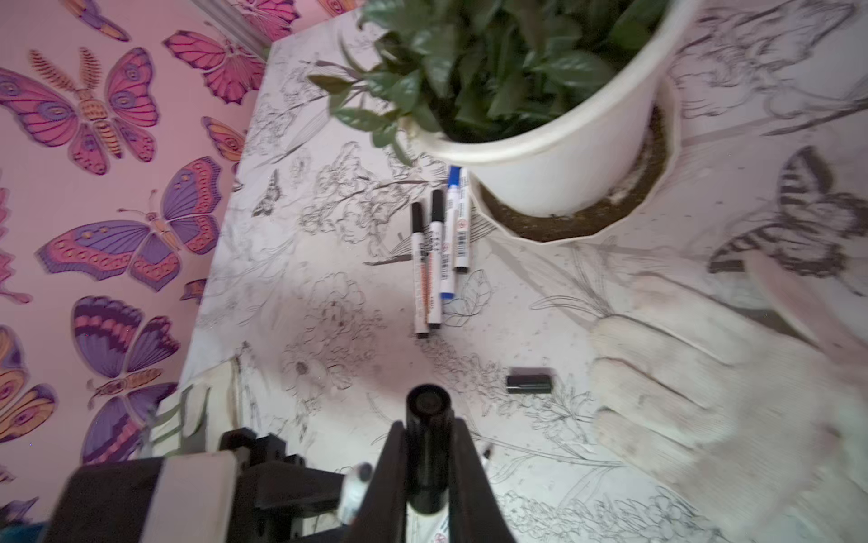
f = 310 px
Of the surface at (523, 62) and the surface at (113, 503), the surface at (113, 503) is higher.
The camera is 0.274 m above the table.
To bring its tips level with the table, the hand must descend 0.186 m.
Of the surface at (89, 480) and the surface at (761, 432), the surface at (89, 480) is higher.
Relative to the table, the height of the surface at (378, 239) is 0.000 m.
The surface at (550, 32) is 0.158 m above the table.
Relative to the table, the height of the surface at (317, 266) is 0.000 m.
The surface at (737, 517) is 0.033 m above the table.
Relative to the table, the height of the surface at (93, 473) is 0.235 m.
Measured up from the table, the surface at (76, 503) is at 0.238 m.
